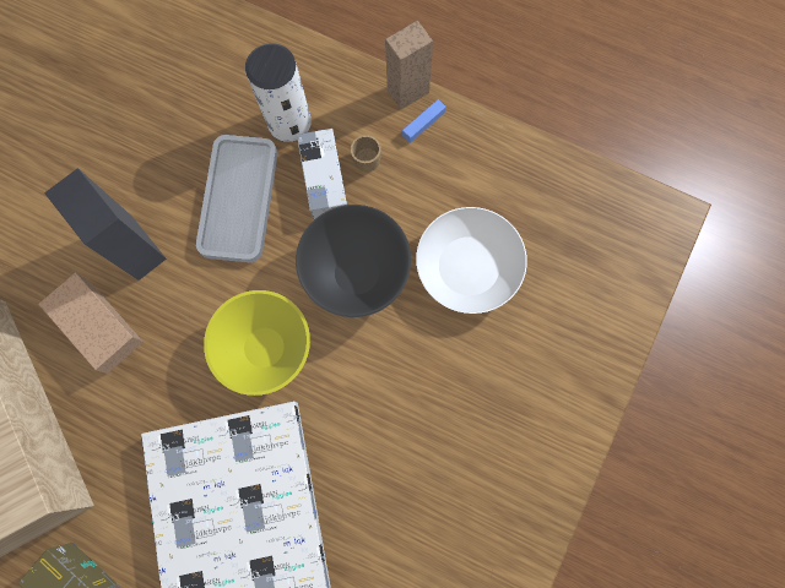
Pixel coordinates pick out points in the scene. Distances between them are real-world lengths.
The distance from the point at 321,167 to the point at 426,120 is 0.14 metres.
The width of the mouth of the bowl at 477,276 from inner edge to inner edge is 0.12 metres.
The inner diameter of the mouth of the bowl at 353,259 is 0.12 metres.
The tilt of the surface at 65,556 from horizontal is 89°.
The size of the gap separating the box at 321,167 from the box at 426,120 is 0.08 metres.
